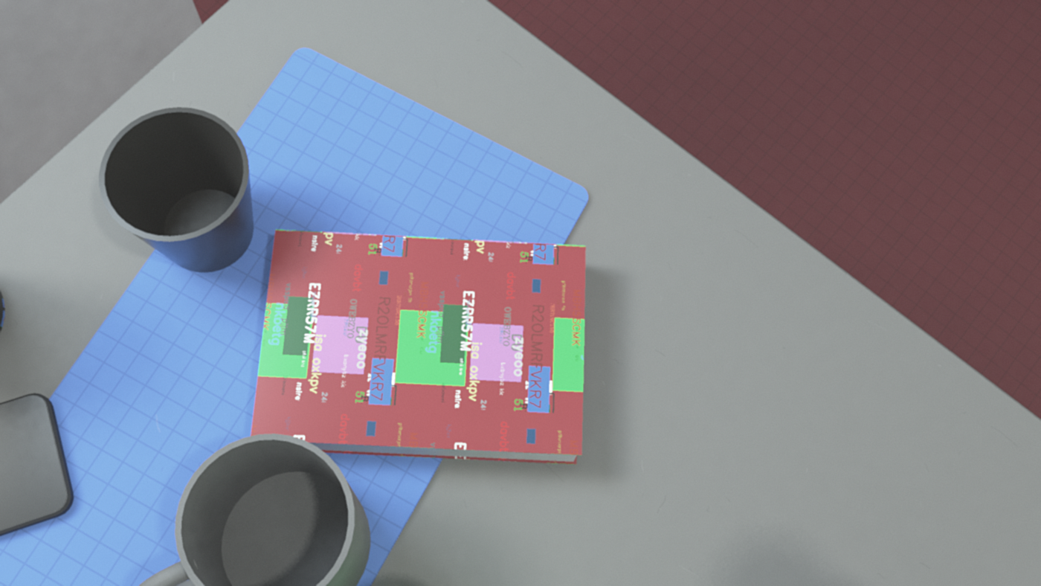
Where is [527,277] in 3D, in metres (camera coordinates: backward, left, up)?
(-0.647, -0.004, 0.009)

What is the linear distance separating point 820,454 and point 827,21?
4.443 ft

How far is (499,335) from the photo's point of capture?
2.080ft

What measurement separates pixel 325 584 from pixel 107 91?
2.911 ft

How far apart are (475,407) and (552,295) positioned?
81 mm

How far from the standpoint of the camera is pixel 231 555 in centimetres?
61.2

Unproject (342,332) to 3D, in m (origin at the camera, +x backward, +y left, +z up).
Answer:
(-0.630, 0.103, -0.023)

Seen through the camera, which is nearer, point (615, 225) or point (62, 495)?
point (62, 495)

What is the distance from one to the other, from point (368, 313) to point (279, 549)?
142 millimetres

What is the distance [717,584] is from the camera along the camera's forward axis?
62.6 cm

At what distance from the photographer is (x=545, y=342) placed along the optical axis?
634 mm

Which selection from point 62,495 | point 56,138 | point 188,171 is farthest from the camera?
point 56,138

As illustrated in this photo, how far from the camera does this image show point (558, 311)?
64.0 cm

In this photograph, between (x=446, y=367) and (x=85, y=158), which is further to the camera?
(x=85, y=158)

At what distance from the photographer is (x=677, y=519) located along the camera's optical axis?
2.090 feet

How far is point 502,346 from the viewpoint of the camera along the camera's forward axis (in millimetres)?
632

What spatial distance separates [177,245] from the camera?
59.8 centimetres

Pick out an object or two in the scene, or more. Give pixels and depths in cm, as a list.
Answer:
- book (424,346): 63.0 cm
